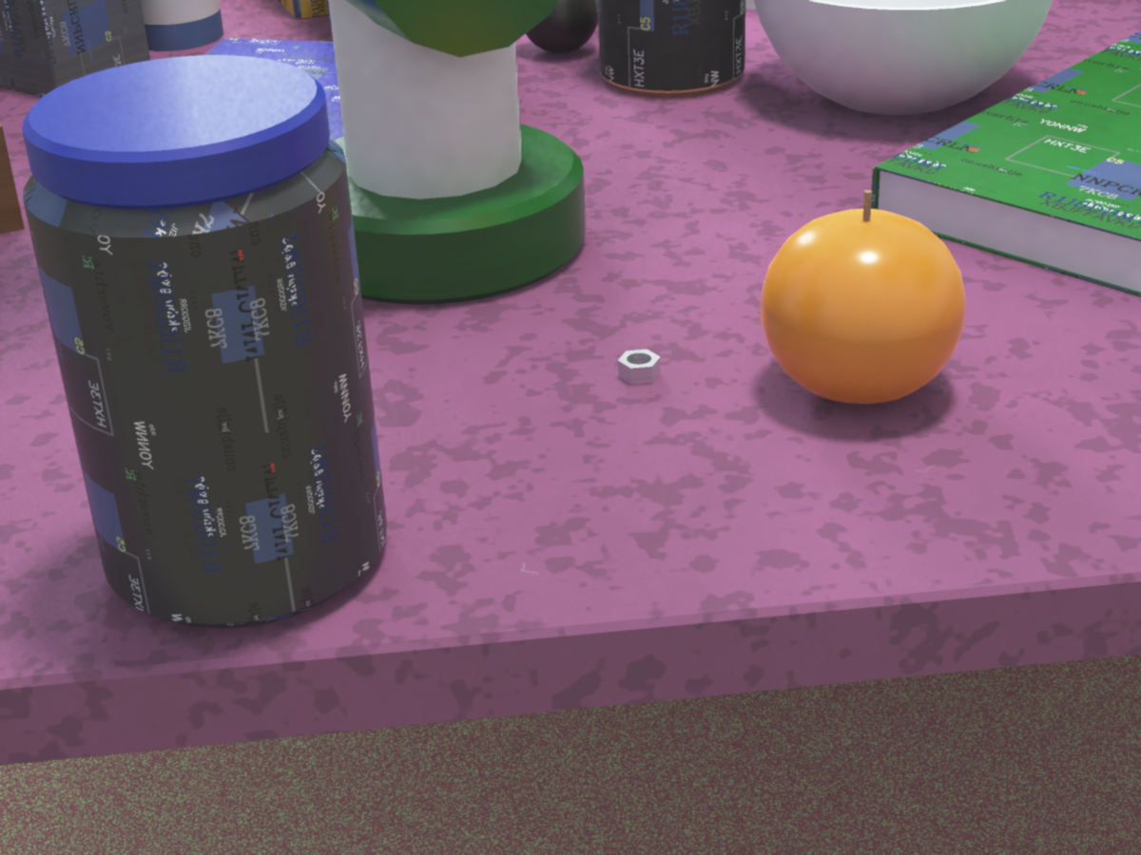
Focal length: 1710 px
* **the bowl near (900, 47) z-depth:** 757 millimetres
* **the point at (530, 91) range from camera:** 862 millimetres
* **the nut near (639, 367) camera range:** 589 millimetres
* **depth diff the point at (1032, 307) - the point at (135, 198):** 220 millimetres
* **the jar near (209, 333)-to-point at (934, 712) depth gap:** 1203 millimetres
* **farther of the point at (497, 269) and the point at (120, 316):** The point at (497, 269)
